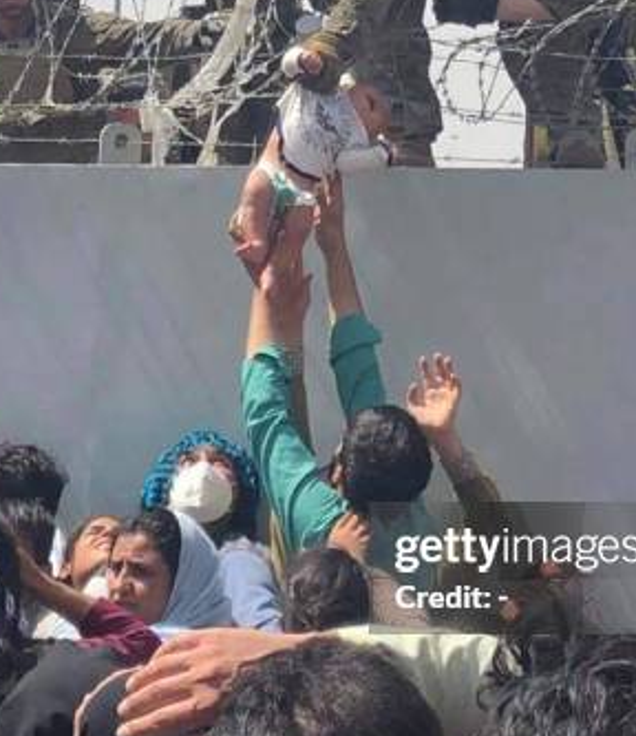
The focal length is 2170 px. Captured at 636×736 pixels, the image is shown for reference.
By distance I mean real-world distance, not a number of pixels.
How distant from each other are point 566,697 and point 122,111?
214 inches

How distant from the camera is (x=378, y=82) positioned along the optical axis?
6895mm

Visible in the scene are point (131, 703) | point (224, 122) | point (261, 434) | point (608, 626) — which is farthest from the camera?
point (224, 122)

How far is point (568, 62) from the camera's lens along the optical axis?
7020 millimetres

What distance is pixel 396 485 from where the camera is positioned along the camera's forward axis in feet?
14.1

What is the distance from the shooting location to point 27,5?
7707 millimetres

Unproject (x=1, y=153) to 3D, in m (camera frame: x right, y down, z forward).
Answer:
(-1.08, -0.73, 7.41)

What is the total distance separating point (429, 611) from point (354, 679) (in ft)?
3.13

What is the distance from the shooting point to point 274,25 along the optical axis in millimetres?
7317

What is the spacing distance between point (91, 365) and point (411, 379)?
101 centimetres

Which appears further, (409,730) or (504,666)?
(504,666)

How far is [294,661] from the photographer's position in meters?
2.24

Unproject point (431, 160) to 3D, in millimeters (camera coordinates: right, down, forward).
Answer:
(371, -677, 7056)

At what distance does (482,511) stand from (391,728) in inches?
102

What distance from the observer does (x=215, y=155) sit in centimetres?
716

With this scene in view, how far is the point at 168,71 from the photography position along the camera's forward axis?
7591mm

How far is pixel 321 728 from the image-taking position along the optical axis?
215 cm

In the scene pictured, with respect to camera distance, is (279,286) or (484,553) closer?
(484,553)

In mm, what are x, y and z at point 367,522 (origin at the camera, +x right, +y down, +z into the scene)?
(95, 297, 4167)

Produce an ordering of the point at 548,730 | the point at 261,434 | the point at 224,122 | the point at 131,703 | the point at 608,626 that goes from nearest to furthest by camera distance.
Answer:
the point at 548,730
the point at 131,703
the point at 608,626
the point at 261,434
the point at 224,122

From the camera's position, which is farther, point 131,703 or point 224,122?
point 224,122

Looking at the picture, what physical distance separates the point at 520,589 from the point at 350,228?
362 cm

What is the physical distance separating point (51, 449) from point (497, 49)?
6.15 ft
